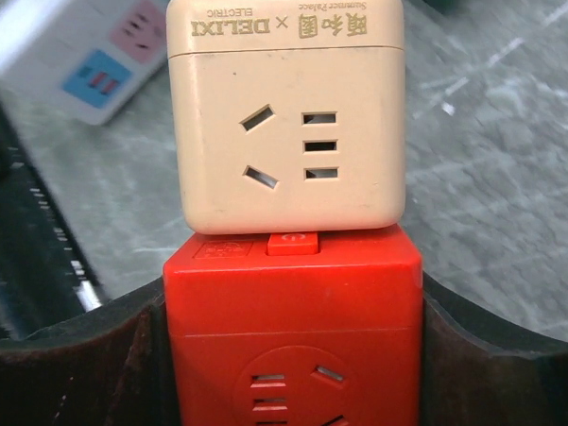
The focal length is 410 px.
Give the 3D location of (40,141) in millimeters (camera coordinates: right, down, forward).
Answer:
(-181, -54, 320)

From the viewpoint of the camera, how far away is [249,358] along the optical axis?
0.091 metres

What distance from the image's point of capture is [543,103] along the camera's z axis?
23.1cm

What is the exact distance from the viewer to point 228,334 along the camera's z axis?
91 millimetres

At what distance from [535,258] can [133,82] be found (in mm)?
282

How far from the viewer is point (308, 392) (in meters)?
0.091

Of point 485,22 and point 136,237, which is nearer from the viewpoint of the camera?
point 485,22

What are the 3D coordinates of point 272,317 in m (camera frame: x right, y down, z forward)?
(-0.002, 0.023, 0.090)

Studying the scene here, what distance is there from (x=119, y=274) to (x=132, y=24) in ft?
0.536

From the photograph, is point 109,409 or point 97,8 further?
point 97,8

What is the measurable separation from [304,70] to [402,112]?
2.5 cm

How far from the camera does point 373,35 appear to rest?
9.0 centimetres

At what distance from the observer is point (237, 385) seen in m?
0.092

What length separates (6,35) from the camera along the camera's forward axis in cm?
23.1

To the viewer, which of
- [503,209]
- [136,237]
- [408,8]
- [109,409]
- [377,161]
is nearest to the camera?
[109,409]

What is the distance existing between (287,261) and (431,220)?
175 mm

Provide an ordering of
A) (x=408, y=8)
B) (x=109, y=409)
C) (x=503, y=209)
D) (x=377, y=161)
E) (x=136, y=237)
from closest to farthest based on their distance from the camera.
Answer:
(x=109, y=409) < (x=377, y=161) < (x=503, y=209) < (x=408, y=8) < (x=136, y=237)

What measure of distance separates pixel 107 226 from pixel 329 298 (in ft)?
0.818

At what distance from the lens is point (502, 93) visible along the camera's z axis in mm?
237

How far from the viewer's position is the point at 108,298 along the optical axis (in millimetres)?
294

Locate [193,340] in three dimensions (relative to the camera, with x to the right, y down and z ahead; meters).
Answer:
(-0.020, 0.028, 0.092)

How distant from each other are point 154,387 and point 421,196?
19.6cm
